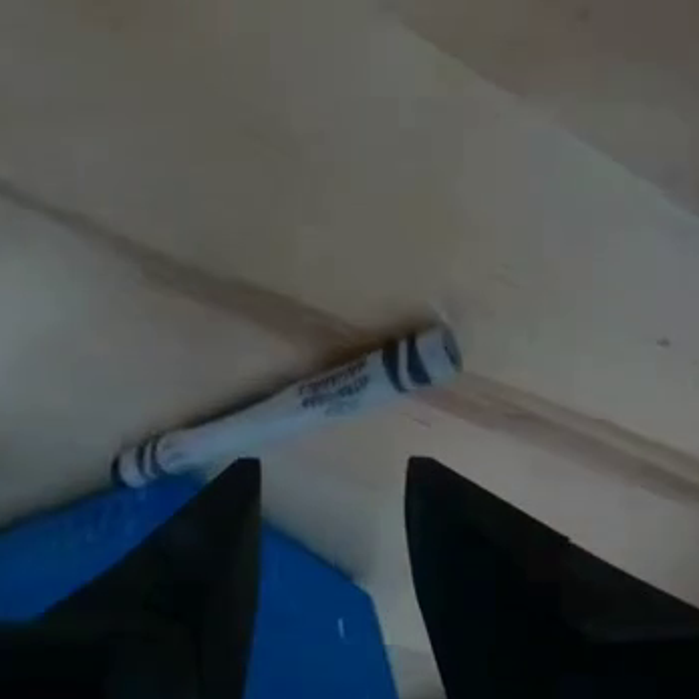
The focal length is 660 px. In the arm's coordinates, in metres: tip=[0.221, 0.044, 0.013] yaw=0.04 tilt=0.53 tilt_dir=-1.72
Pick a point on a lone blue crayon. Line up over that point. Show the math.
Lone blue crayon: at (291, 409)
Going straight down, the gripper lands at: (343, 409)
Error right in the picture ~ -0.009 m
Error up in the picture ~ -0.004 m
Picture right, in the arm's axes = (cos(yaw), sin(yaw)) = (cos(0.04), sin(0.04)) = (0.999, 0.040)
Picture up, in the arm's axes = (-sin(yaw), cos(yaw)) = (-0.040, 0.999)
Move = error right * picture right + error up * picture up = -0.009 * (0.999, 0.040) + (-0.004) * (-0.040, 0.999) = (-0.009, -0.004) m
Target = tip + move = (0.221, 0.044) + (-0.009, -0.004) = (0.212, 0.040) m
Distance to move = sqrt((-0.009)**2 + (-0.004)**2) = 0.010 m
Lined up to begin with (within 0.02 m)? 0.010 < 0.02, so yes
